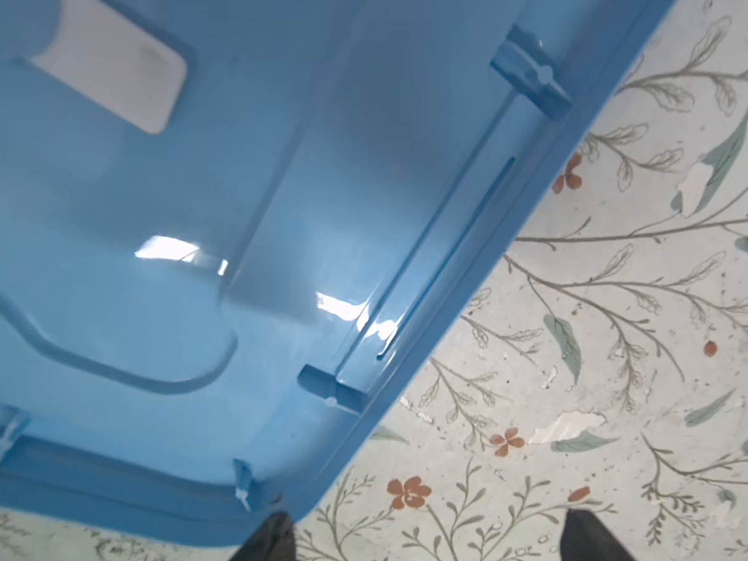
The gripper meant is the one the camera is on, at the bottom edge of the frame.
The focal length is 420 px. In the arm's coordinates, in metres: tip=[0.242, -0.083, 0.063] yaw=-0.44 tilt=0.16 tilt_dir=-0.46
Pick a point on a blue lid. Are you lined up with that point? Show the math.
Blue lid: at (220, 144)
Spot straight below the gripper: (408, 396)
Error right in the picture: about -0.043 m
Error up in the picture: about 0.071 m
Picture right, in the arm's axes = (cos(yaw), sin(yaw)) = (cos(-0.44), sin(-0.44)) = (0.905, -0.426)
Picture up, in the arm's axes = (-sin(yaw), cos(yaw)) = (0.426, 0.905)
Move = error right * picture right + error up * picture up = -0.043 * (0.905, -0.426) + 0.071 * (0.426, 0.905) = (-0.009, 0.083) m
Target = tip + move = (0.242, -0.083) + (-0.009, 0.083) = (0.233, 0.000) m
Distance to move = sqrt((-0.009)^2 + 0.083^2) = 0.083 m
Lined up (within 0.02 m)? 0.083 >= 0.02, so no
